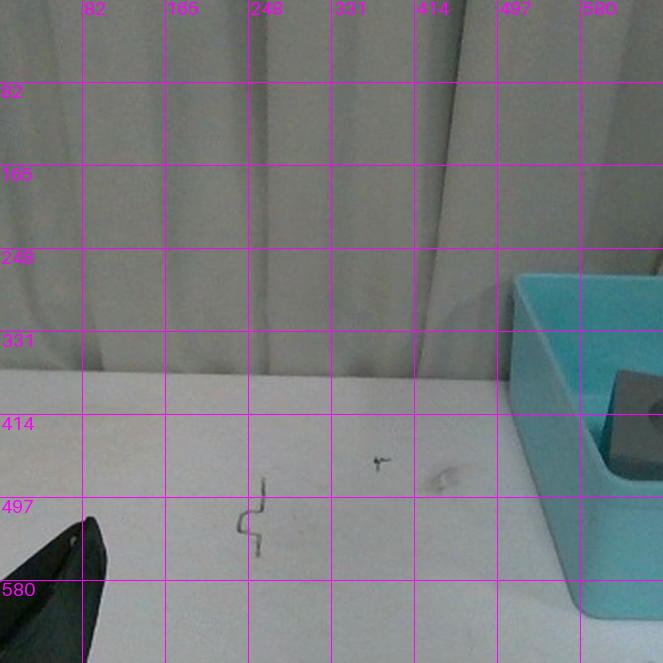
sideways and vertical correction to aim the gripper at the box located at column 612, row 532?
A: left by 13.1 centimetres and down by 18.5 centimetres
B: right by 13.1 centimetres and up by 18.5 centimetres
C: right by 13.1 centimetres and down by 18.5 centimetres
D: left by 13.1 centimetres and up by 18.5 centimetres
C
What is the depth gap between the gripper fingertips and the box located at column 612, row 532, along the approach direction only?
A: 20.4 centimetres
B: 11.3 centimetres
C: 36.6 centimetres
A
